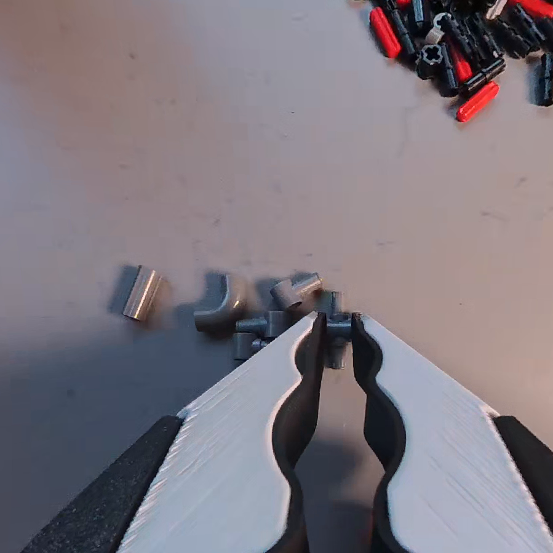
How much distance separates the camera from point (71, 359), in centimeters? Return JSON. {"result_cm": 16.1}
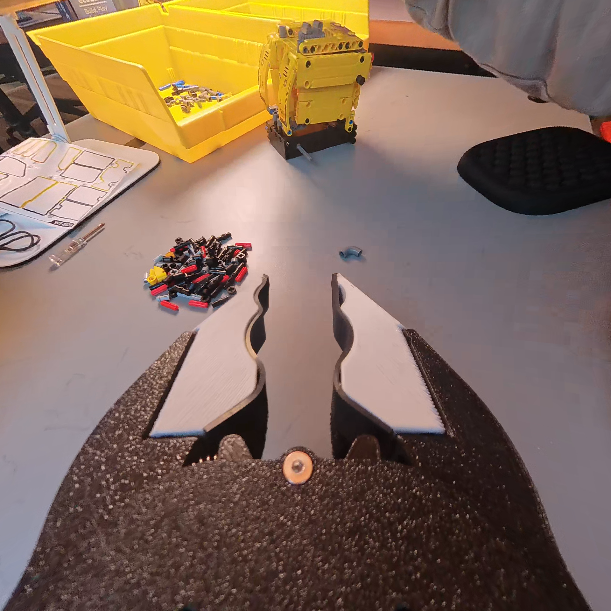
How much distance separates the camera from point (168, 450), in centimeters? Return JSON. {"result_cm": 5.9}
